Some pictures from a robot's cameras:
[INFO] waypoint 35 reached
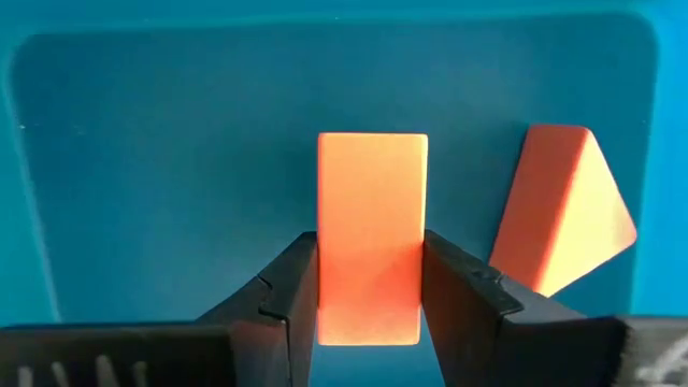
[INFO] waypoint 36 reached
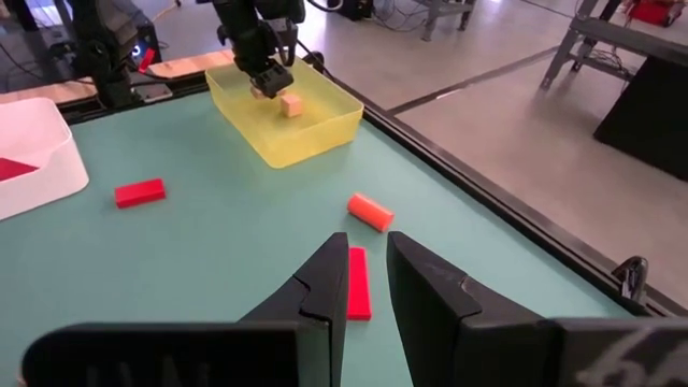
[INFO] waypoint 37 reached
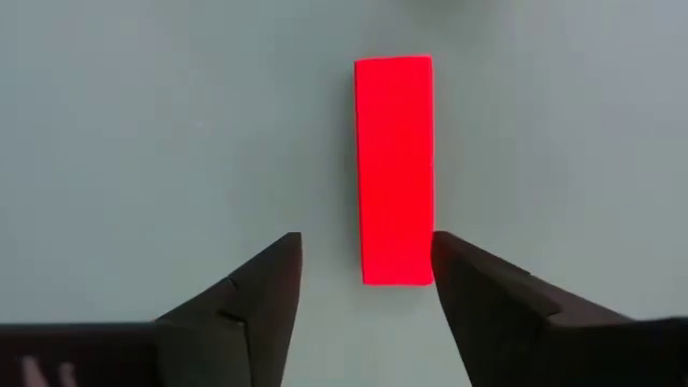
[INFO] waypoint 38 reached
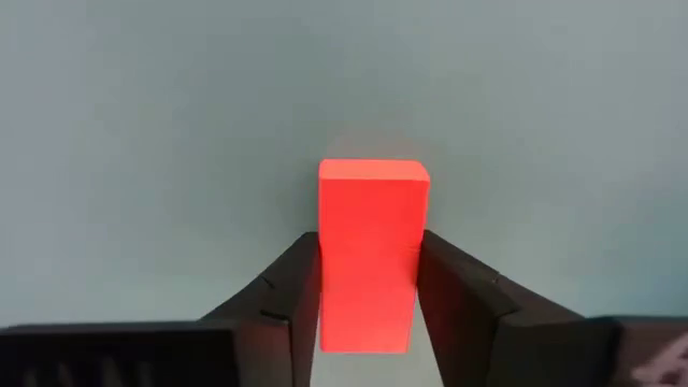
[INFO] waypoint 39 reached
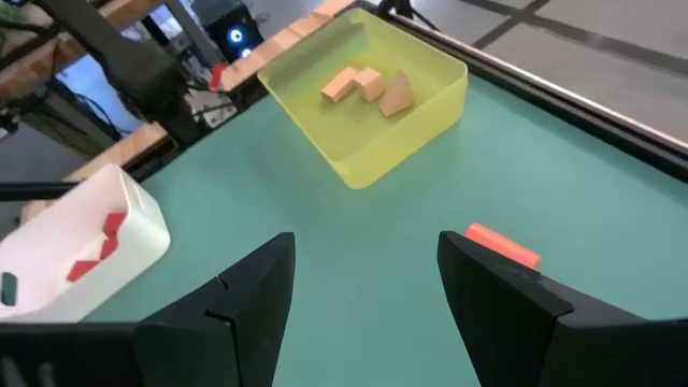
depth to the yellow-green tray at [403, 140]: 15 inches
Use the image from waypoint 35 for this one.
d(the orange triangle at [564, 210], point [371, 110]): 3 inches
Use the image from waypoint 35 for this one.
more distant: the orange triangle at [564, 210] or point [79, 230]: point [79, 230]
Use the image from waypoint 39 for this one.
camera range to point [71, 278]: 18 inches
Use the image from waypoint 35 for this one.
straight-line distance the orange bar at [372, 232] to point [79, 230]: 5 inches
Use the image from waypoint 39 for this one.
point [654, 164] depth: 13 inches
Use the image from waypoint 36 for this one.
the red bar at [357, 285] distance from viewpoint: 16 inches
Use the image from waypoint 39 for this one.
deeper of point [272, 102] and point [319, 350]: point [272, 102]
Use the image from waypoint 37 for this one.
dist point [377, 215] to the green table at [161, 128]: 4 inches
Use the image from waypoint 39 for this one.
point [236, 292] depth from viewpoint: 3 inches
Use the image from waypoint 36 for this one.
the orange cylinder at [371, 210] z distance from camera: 19 inches
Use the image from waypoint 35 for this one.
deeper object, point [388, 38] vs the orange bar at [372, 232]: point [388, 38]
